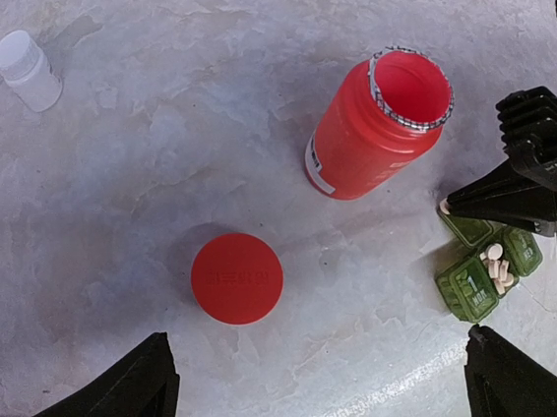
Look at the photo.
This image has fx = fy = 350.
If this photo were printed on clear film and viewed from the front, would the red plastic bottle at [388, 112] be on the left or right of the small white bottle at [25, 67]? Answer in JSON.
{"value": "right"}
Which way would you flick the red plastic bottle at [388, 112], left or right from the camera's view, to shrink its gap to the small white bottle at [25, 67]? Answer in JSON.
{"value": "left"}
